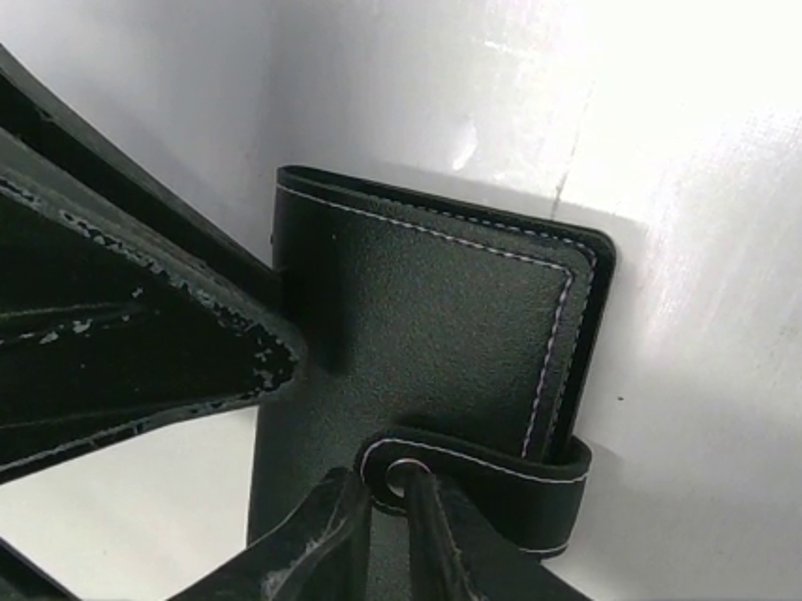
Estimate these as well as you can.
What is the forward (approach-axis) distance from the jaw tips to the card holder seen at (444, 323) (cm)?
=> 2.4
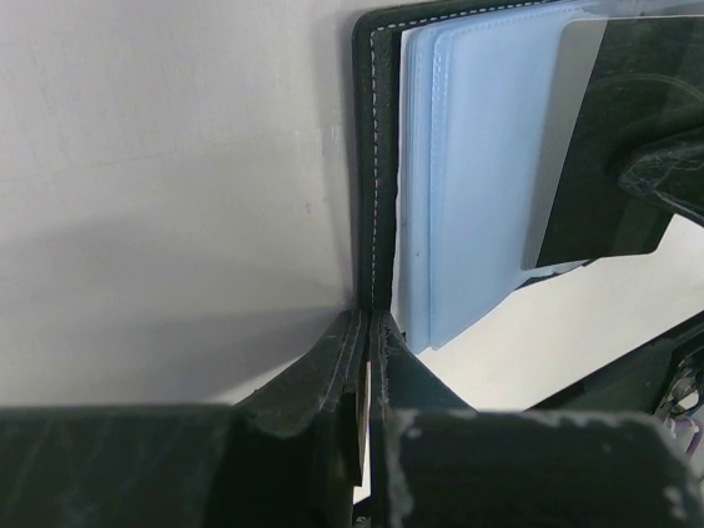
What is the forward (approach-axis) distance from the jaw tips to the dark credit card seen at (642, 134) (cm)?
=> 4.6
